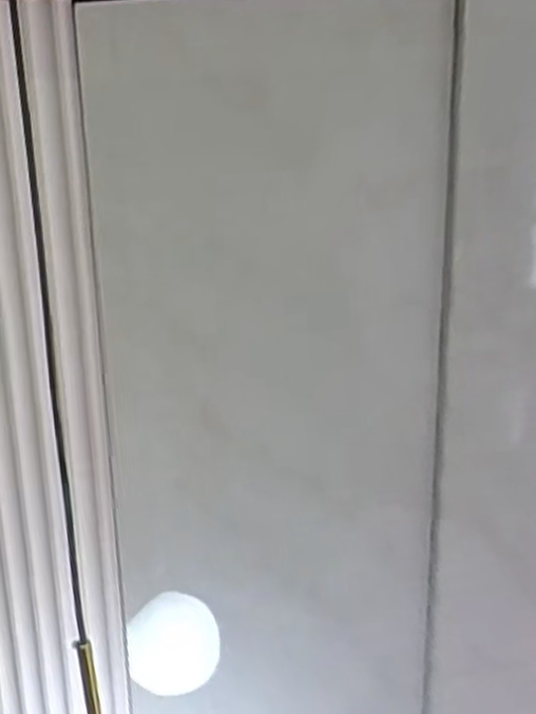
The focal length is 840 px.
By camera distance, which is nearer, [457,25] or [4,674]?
[457,25]

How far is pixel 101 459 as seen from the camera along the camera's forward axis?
34.56 inches

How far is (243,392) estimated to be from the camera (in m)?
0.872

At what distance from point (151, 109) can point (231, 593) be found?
1.765 ft

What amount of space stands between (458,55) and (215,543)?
0.552 m

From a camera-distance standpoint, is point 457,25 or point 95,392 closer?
point 457,25

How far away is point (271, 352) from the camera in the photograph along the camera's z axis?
862 millimetres

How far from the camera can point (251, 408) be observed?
0.878 m

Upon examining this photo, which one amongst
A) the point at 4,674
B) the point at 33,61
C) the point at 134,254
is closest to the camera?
the point at 33,61

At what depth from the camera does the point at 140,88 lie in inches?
31.67

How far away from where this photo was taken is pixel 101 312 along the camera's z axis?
32.86 inches

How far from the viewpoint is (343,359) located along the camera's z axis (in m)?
0.861

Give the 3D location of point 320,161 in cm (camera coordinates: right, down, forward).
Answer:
(4.6, -18.3, 81.0)

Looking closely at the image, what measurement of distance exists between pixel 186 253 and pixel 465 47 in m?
0.312

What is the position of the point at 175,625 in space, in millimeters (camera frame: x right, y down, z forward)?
(-138, 397, 1206)

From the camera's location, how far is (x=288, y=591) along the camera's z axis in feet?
3.036

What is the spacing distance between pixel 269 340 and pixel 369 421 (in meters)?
0.132

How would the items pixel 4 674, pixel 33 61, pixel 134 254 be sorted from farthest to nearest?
pixel 4 674 → pixel 134 254 → pixel 33 61

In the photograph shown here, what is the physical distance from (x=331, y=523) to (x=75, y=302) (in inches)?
14.17

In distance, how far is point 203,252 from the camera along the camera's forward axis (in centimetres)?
84.4

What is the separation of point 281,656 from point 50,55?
0.682 meters

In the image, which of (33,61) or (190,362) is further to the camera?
(190,362)

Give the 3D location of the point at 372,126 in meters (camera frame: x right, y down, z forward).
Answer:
(0.093, -0.212, 0.801)
